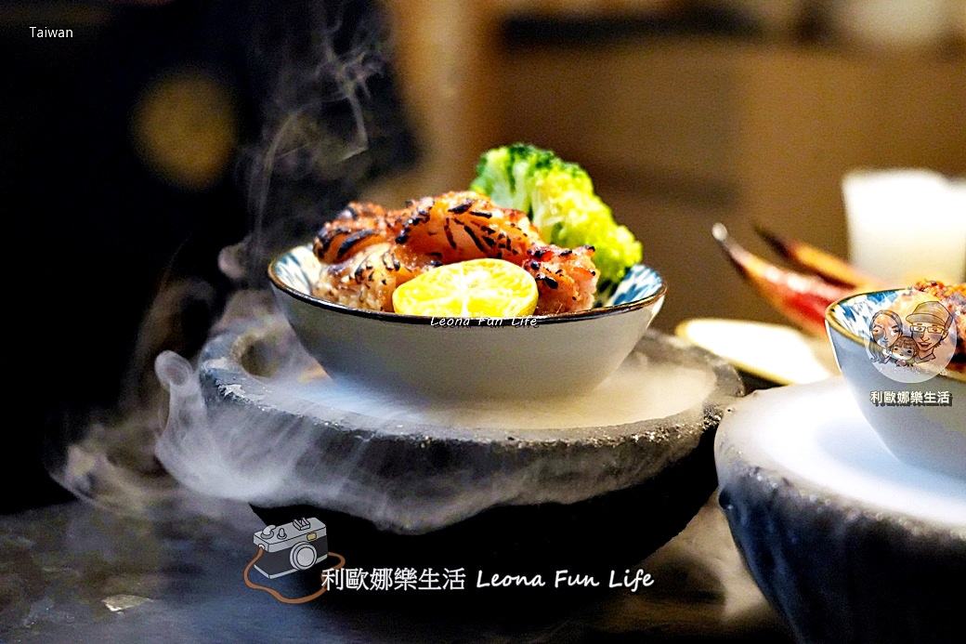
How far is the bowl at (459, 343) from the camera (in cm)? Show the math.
Opposite edges: (269, 279), (664, 301)
Physical span ≈ 11.6 cm
Span in pixels = √((664 − 269)² + (301 − 279)²) = 396 px
Focal length ≈ 1610 px
Distance = focal length × physical span / span in pixels = 1610 × 11.6 / 396 = 47.2 cm
